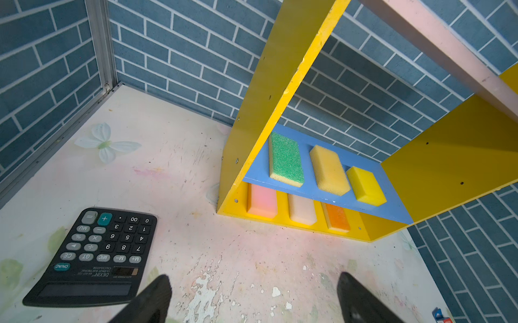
If you compare the pink sponge located at (261, 195) and the bright yellow sponge located at (367, 191), the one nearest the gripper jaws is the pink sponge.
The distance separating the green sponge located at (286, 172) from the fingertips is 0.272 m.
Ignoring sideways offset, the whitish sponge located at (303, 214) is ahead of the fingertips along the tool axis by 0.326 m.
The axial distance from the jaws to the calculator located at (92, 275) is 0.118 m.
